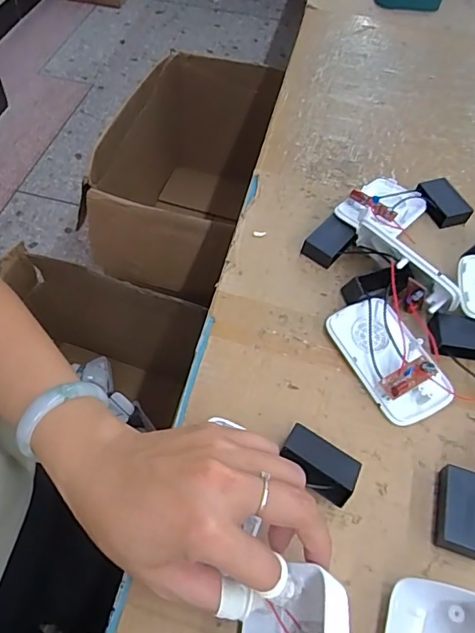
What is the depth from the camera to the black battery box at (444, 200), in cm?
46.9
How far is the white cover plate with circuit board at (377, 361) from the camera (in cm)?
37.0
